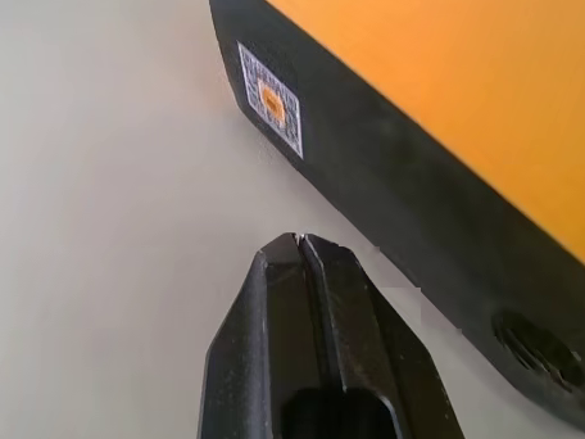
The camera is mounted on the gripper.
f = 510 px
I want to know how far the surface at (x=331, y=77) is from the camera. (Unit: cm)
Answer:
Roughly 10.1 centimeters.
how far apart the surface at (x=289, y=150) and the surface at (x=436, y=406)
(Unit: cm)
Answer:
Roughly 8.2 centimeters.
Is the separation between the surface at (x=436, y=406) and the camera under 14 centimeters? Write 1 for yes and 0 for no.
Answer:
1
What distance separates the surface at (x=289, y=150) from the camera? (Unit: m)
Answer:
Roughly 0.131 meters.
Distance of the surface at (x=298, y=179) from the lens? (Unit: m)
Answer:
Roughly 0.139 meters.
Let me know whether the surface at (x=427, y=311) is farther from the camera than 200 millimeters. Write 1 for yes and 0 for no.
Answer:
0
